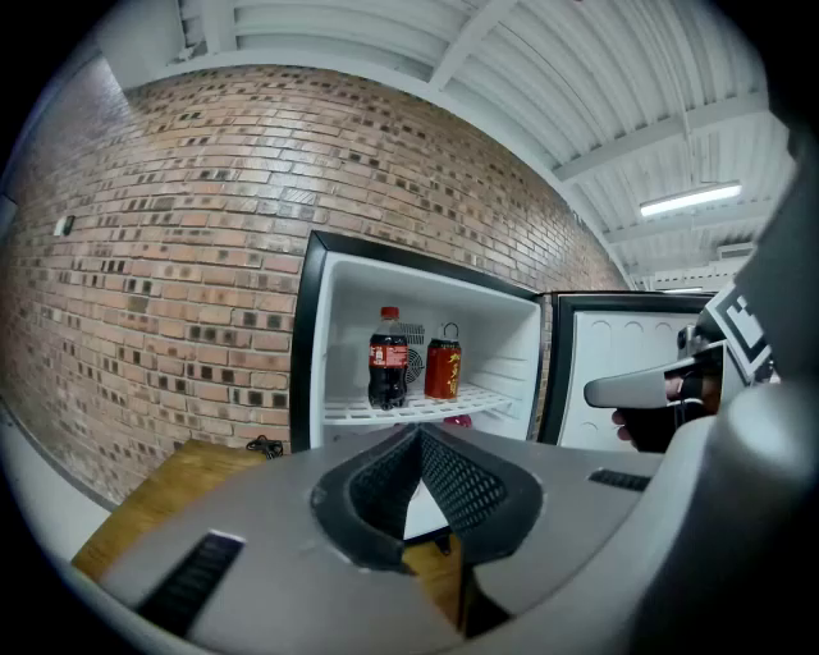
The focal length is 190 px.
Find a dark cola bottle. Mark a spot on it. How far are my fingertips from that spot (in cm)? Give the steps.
Where the fingertips would meet: pixel (424, 413), depth ≈ 11.0 cm
Dark cola bottle: pixel (388, 358), depth ≈ 28.0 cm
Ahead = object depth - fingertip depth = 28.0 - 11.0 = 17.0 cm
Right of the fingertips ≈ -4.1 cm
Down from the fingertips ≈ -0.4 cm
Distance = √(ahead² + right² + down²) = √(17.0² + (-4.1)² + (-0.4)²) = 17.5 cm
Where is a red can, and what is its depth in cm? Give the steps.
Pixel: (443, 369)
Edges: (426, 360), (460, 362)
Size in pixels = √((460 - 426)² + (362 - 360)²) = 34 px
Actual size ≈ 6.3 cm
Distance = focal length · actual size / size in pixels = 190 · 6.3 / 34 = 35.2 cm
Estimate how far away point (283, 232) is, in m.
0.506
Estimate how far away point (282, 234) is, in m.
0.505
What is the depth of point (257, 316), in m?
0.484
